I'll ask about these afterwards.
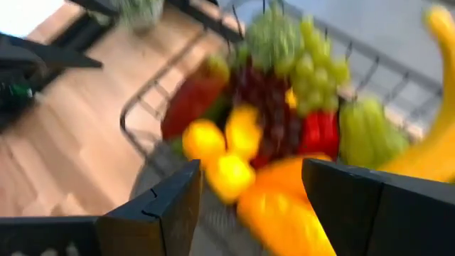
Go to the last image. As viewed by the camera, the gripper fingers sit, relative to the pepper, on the left.
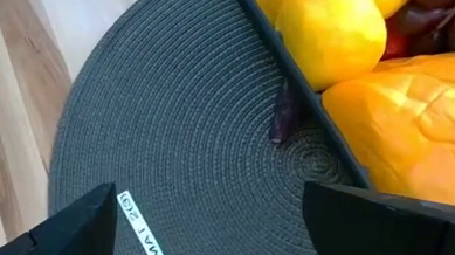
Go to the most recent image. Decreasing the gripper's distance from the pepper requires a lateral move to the right.
